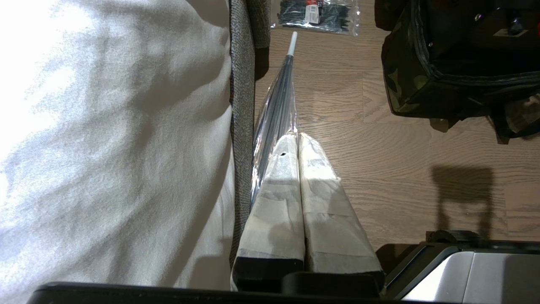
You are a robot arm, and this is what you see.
distance camera pixel (167, 220)
Around 16.0 centimeters.
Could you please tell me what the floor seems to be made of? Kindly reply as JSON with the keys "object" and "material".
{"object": "floor", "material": "wood or wood-look laminate"}
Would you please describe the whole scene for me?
The view looks down past two pale gripper fingers towards a brown wood-look floor. On the left is a large white fabric surface with a grey edge, like a bed, and a long thin item in clear plastic wrapping lies beside it. A dark camouflage-patterned bag sits at the upper right, near a small clear packet of black items at the top.
what depth is pixel (163, 132) at
Around 16.2 centimeters.
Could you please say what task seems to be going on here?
The gripper seems to be reaching for or picking up the long, plastic-wrapped item beside the bed.
Give me the range from the camera to the bag at (422, 93).
Around 55.0 centimeters.
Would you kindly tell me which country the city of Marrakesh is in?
Morocco
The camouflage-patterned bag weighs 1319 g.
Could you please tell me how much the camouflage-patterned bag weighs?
The camouflage-patterned bag weighs 1319 g.
Quick one: depth of pixel (431, 114)?
Around 64.0 centimeters.
